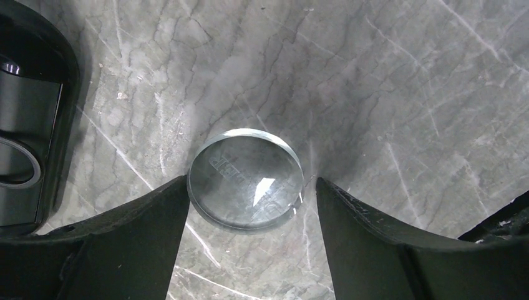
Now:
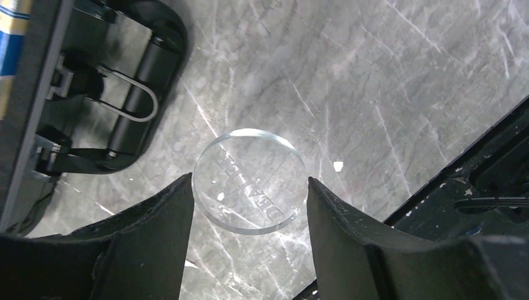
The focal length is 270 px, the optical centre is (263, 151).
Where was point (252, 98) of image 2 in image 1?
[196, 137]
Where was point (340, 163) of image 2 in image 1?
hidden
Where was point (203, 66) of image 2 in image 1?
[113, 93]
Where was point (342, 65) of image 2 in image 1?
[334, 84]
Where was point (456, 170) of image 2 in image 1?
[502, 223]
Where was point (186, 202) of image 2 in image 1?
on the gripper
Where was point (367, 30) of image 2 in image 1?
[375, 25]
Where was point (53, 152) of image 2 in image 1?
out of view
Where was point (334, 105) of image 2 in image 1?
[322, 144]
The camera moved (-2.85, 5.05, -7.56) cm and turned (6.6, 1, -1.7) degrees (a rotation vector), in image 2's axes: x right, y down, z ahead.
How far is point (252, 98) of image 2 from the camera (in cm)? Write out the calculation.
Same point in image 1: (196, 137)
Lens distortion: small
Corrected for the turn = (196, 137) rotated by (-6.6, -1, 1.7) degrees = (191, 166)
Disparity in y = 166 − 98 = 68 px
Pixels from centre = 166 − 151 = 15 px
Depth = (focal length × move down − pixels from centre × move ahead) / disparity = (270 × 5.05 − 15 × (-7.56)) / 68 = (1363.5 − (-113.4)) / 68 = 1476.9 / 68 = 21.7 cm
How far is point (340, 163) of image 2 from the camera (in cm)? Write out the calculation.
Same point in image 1: hidden, so can't triangulate
Depth by eye ≈ 23.4 cm
